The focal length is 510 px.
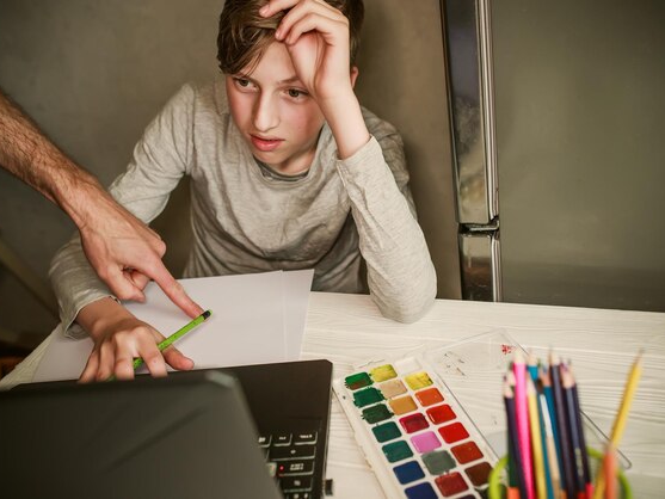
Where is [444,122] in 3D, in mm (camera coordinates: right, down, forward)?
(230, -261, 1038)

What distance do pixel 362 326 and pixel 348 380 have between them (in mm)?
144

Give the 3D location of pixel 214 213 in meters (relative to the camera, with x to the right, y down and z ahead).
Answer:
(-0.27, -0.08, 1.15)

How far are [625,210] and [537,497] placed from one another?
51cm

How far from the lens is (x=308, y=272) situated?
2.96 feet

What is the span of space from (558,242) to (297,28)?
51 cm

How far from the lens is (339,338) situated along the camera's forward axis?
0.72m

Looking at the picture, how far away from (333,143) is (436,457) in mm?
691

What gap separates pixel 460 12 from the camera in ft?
2.01

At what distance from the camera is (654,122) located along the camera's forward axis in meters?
0.64

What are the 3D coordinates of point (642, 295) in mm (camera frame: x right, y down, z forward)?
(475, 70, 771)

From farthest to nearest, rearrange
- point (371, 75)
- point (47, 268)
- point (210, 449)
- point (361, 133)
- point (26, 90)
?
point (47, 268), point (26, 90), point (371, 75), point (361, 133), point (210, 449)

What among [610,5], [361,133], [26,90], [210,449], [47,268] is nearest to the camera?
[210,449]

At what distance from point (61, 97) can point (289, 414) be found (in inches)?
51.6

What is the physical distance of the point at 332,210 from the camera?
105 centimetres

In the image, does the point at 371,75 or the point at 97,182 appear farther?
the point at 371,75

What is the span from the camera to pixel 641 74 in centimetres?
62

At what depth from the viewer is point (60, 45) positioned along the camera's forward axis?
54.8 inches

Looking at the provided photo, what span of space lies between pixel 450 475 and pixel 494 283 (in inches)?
15.2

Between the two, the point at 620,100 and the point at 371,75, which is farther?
the point at 371,75

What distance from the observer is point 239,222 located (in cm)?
111

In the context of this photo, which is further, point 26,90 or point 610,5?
point 26,90

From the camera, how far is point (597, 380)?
1.98 ft
